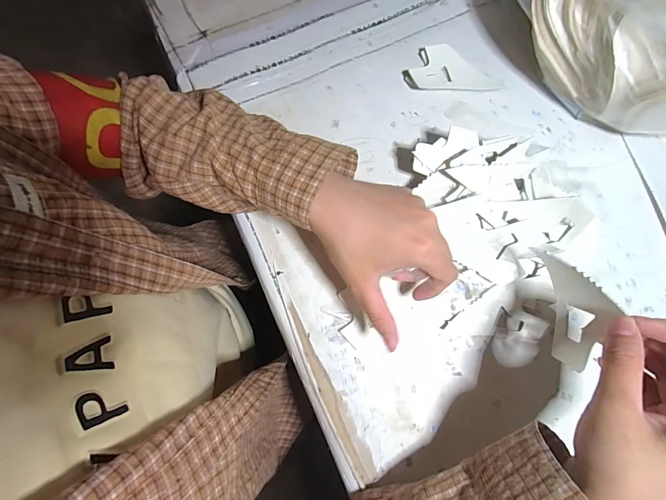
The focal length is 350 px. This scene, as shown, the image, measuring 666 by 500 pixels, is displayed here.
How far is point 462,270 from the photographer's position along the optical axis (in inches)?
12.31

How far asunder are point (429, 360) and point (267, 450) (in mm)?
186

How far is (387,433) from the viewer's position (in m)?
0.29

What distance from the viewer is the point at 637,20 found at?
254mm

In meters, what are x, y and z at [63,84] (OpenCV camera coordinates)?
(-0.198, -0.122, 0.257)

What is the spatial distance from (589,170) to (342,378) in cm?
30.6

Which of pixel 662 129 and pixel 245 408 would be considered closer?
pixel 245 408

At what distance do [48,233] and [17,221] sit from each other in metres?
0.01

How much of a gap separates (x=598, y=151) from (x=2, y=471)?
482 mm

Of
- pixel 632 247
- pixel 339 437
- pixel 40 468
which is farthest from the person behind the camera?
pixel 632 247

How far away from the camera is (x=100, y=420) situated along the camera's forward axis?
0.601ft

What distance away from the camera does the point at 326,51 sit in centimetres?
36.2

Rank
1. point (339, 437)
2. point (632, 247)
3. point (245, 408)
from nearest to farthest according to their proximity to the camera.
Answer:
1. point (245, 408)
2. point (339, 437)
3. point (632, 247)

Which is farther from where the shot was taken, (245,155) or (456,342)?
(456,342)

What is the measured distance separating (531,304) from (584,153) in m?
0.17

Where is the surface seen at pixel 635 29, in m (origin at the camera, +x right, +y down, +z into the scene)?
(0.223, -0.162, 0.257)

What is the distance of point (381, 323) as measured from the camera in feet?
0.83

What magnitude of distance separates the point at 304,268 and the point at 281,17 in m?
0.27

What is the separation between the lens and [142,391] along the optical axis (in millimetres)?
209

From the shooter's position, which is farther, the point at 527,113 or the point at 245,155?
the point at 527,113

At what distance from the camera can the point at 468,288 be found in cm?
31.6

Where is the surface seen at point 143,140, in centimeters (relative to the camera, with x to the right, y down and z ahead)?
(-15.2, -8.8, 28.1)

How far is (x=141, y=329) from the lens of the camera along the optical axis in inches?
8.69
